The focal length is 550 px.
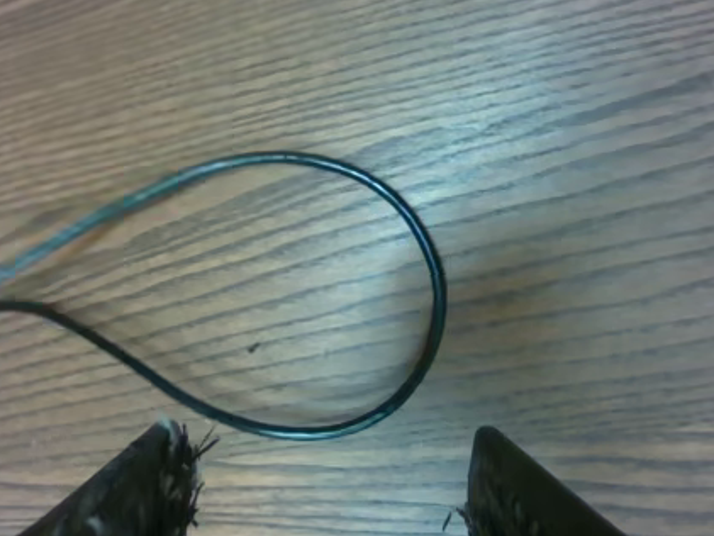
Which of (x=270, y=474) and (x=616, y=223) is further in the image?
(x=270, y=474)

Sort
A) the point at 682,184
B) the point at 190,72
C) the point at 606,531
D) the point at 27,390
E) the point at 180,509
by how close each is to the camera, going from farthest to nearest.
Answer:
the point at 27,390
the point at 190,72
the point at 682,184
the point at 180,509
the point at 606,531

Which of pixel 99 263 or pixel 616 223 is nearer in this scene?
pixel 616 223

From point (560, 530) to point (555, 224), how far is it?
152mm

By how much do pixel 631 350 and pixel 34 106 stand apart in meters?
0.27

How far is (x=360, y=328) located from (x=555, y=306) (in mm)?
73

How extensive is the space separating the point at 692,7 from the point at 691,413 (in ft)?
0.45

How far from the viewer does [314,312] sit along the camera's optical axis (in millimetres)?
222

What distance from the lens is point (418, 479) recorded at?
0.714 feet

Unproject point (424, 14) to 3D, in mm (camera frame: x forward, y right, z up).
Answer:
(204, 25, 95)

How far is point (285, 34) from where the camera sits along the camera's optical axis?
21.6 centimetres

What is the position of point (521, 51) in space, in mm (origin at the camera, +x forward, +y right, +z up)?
(198, 59, 78)

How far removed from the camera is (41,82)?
9.53 inches

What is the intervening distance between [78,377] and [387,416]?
143 mm

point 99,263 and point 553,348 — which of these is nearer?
point 553,348

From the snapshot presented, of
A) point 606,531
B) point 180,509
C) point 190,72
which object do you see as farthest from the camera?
point 190,72

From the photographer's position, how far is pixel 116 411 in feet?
0.81

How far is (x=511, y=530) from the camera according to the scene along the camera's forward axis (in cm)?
7.7

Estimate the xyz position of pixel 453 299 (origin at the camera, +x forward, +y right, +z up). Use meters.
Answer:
(0.210, 0.036, -0.012)

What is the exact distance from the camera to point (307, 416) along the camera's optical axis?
0.740 ft

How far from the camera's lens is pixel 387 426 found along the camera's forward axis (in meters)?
0.22

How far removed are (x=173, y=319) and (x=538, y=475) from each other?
19.0 centimetres

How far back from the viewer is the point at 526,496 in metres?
0.07
